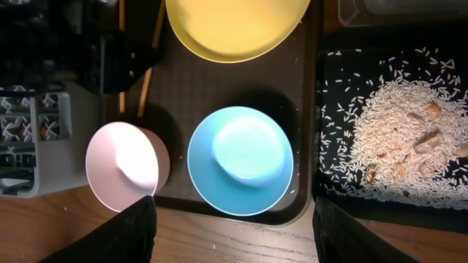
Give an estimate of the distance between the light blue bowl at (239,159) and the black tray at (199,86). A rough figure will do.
11 cm
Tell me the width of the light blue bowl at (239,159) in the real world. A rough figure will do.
12 cm
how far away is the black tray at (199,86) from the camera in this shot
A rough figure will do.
32 cm
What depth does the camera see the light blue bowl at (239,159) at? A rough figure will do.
30 cm
